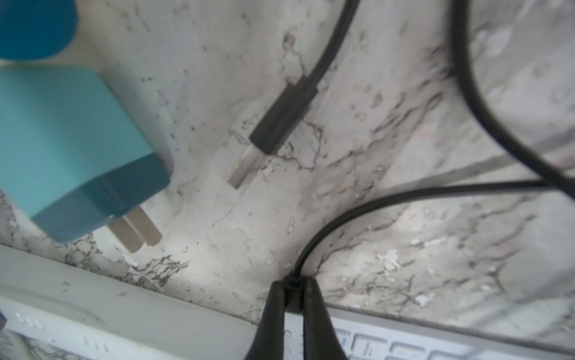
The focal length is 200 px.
Operator: Need depth of the spot at pixel (382, 260) from the camera.
A: 0.121 metres
B: 0.177 metres
C: 0.083 metres
Robot: C
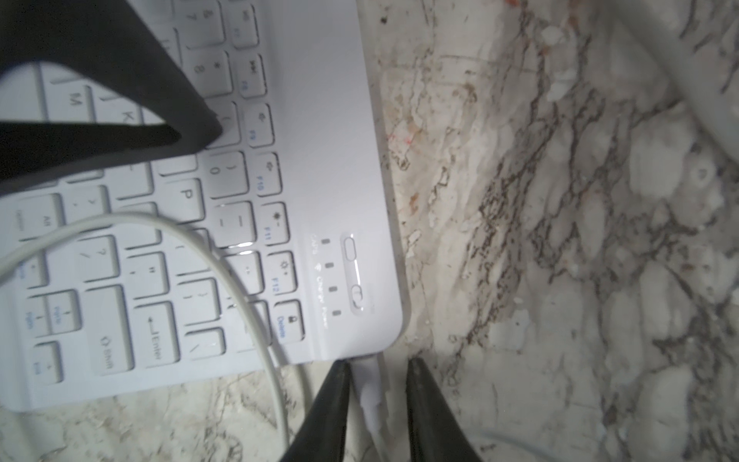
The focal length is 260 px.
Operator: Need depth of the spot at pixel (571, 280) from the camera.
A: 0.061 metres
B: 0.097 metres
Robot: B
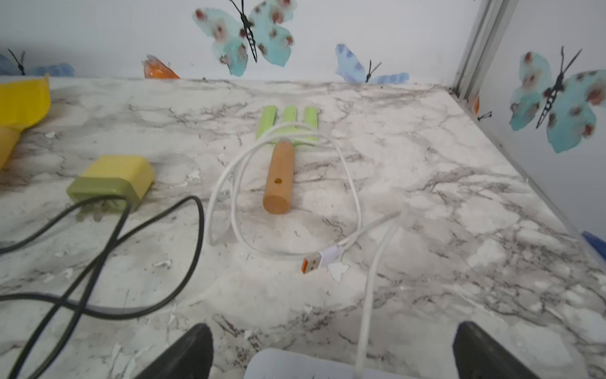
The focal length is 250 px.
Operator: Need depth of the spot at pixel (296, 365) from the camera.
A: 0.260 metres
B: 0.148 metres
Robot: B
